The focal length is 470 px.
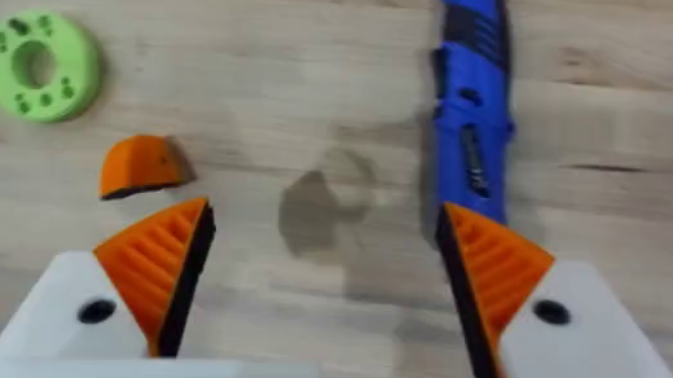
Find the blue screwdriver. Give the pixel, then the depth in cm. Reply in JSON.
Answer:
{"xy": [471, 93], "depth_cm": 32.0}

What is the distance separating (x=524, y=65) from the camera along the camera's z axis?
1.168 feet

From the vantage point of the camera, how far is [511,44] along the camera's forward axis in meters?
0.35

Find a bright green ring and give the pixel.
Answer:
(35, 64)

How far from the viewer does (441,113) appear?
32.8cm

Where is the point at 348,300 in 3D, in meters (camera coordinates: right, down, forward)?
(0.009, 0.088, 0.377)

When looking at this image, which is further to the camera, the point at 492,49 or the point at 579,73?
the point at 579,73

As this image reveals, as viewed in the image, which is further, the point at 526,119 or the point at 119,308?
the point at 526,119

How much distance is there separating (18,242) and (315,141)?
265 millimetres

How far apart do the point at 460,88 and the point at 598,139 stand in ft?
0.39

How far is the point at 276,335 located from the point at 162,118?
0.649 ft

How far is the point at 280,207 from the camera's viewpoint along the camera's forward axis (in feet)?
1.23

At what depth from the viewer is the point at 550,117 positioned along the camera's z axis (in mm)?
358

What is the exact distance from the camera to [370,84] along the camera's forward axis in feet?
1.19

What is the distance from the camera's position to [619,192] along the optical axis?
1.177 ft

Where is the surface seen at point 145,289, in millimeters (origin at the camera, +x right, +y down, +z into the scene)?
(-53, 28, 131)

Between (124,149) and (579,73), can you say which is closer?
(124,149)

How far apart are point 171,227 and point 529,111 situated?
29.0 centimetres

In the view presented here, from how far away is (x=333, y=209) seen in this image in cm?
37.2
